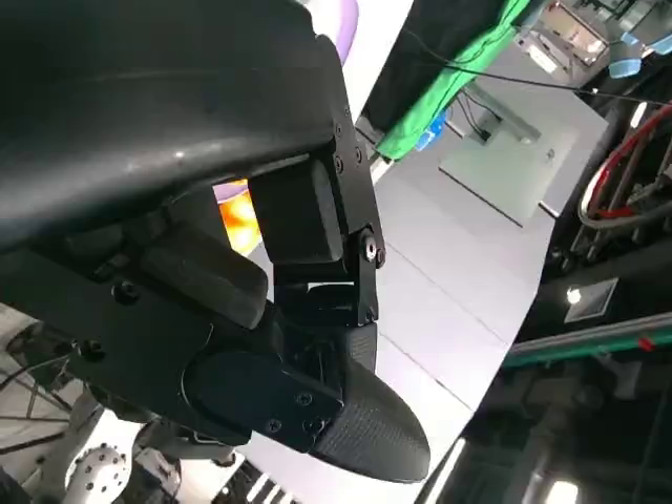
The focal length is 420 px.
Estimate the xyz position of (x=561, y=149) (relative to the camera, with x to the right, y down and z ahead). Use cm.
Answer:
(79.5, -37.8, 148.6)

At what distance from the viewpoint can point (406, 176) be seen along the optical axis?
2.026m

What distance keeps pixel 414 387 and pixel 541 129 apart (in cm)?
112.4

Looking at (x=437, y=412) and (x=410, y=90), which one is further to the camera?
(x=437, y=412)

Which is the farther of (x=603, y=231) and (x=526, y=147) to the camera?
(x=603, y=231)

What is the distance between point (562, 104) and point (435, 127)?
6.078 ft

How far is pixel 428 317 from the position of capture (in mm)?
1844

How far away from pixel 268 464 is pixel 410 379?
26.21 inches

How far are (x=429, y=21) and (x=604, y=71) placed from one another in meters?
6.475

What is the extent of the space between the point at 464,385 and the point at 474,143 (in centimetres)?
102.6

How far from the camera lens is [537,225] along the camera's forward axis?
2.209 meters

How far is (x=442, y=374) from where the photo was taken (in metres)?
1.780

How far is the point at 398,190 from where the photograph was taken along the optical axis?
1.992 metres

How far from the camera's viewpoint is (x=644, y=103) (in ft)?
17.468

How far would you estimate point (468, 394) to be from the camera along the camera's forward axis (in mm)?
1784

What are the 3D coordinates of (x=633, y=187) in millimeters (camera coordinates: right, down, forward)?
(3218, -733, 4507)

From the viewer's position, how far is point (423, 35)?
0.785 metres

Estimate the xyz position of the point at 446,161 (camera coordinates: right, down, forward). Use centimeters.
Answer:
(35.9, -31.7, 141.3)

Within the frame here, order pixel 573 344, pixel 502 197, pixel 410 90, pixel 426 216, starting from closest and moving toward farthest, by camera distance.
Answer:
pixel 410 90 < pixel 502 197 < pixel 426 216 < pixel 573 344

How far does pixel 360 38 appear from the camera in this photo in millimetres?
478

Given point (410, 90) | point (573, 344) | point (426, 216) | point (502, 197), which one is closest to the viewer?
point (410, 90)

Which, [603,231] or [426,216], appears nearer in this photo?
[426,216]

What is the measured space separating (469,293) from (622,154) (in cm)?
438.1
